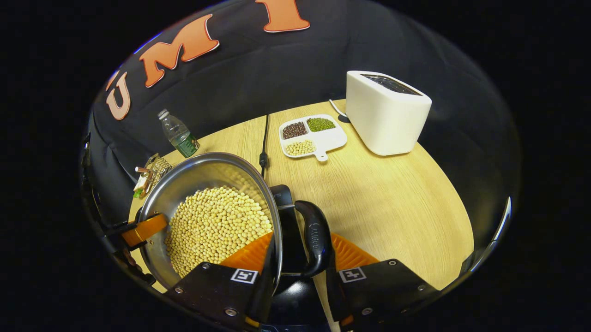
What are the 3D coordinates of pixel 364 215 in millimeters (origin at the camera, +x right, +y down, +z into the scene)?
(112, 85, 209)

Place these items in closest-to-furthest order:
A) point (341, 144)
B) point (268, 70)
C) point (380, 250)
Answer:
1. point (380, 250)
2. point (341, 144)
3. point (268, 70)

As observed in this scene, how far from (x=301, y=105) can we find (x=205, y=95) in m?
0.371

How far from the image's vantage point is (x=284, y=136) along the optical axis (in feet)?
1.175

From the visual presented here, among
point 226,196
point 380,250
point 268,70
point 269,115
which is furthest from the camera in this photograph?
point 269,115

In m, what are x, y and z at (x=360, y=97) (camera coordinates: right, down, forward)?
(0.138, -0.171, 0.256)

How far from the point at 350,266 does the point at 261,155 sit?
28.9cm

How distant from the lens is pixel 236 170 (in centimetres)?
18.3

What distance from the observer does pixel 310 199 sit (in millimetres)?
250

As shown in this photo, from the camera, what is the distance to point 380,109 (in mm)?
203

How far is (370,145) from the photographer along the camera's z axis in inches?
10.97

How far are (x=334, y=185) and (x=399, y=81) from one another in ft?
0.996

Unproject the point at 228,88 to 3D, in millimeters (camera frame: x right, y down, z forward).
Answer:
(-235, -320, 398)

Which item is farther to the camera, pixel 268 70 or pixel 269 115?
pixel 269 115

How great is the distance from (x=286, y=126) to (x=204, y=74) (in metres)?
0.372

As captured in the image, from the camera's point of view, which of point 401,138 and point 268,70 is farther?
point 268,70

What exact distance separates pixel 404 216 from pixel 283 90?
543 millimetres

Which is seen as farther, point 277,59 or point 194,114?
point 194,114

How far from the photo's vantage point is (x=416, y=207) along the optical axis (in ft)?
0.620

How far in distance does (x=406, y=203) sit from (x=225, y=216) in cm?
30.3

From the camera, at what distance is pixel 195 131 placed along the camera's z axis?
50.0cm

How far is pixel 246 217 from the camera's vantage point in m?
0.187

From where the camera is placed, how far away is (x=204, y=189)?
0.230 metres
